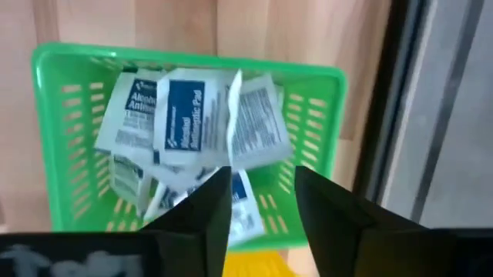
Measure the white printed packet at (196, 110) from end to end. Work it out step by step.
Physical span ≈ 4.8 cm
Edges: (191, 164), (201, 69)
Span in pixels = √((201 − 191)² + (164 − 69)²) = 96 px
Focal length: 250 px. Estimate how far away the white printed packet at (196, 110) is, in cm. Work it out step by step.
Depth = focal length × physical span / span in pixels = 250 × 4.8 / 96 = 12.5 cm
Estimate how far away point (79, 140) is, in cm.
13.6
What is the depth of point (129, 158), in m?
0.13
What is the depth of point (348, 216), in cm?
6.4
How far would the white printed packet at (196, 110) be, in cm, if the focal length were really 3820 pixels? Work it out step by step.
Depth = focal length × physical span / span in pixels = 3820 × 4.8 / 96 = 191.0 cm
